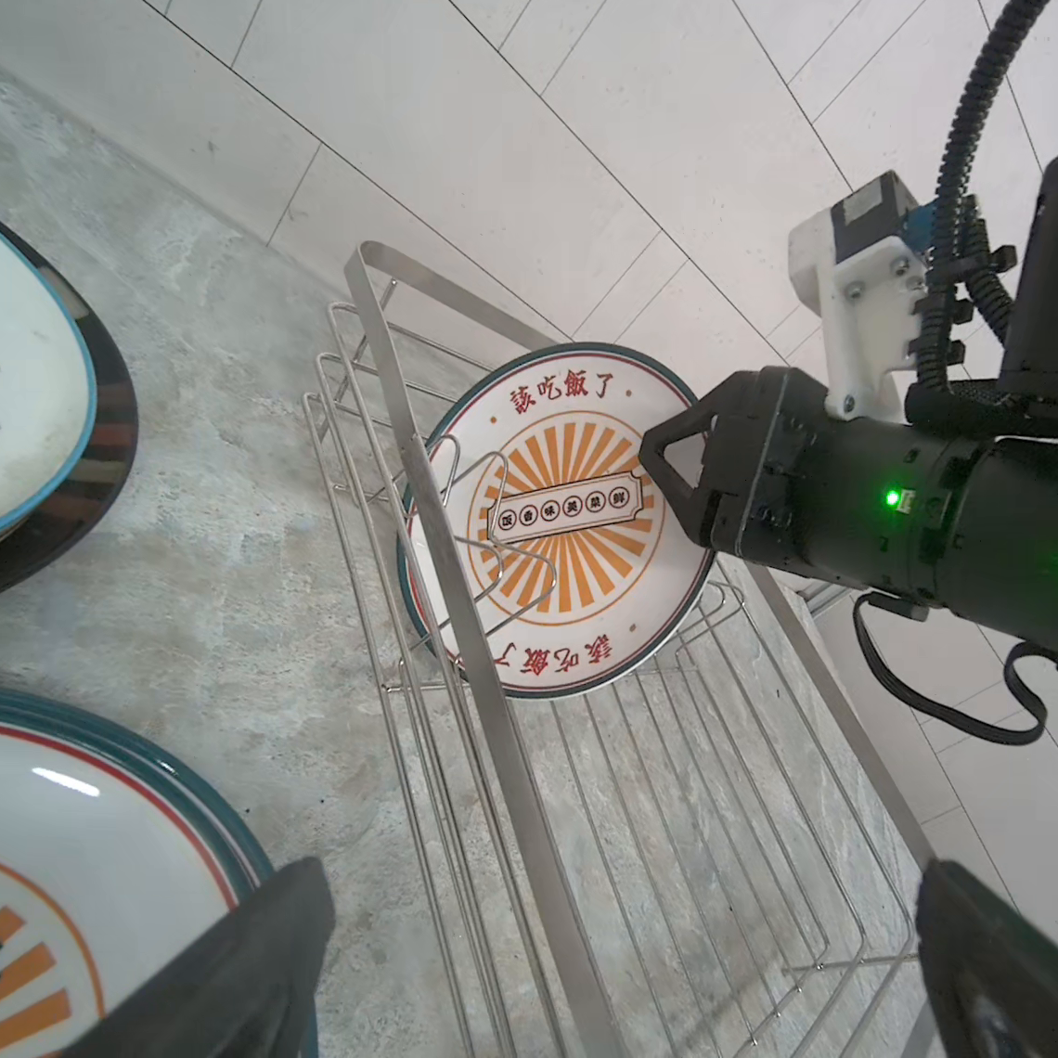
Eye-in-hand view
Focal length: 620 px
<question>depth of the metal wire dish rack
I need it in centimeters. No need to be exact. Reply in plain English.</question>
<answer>41 centimeters.</answer>
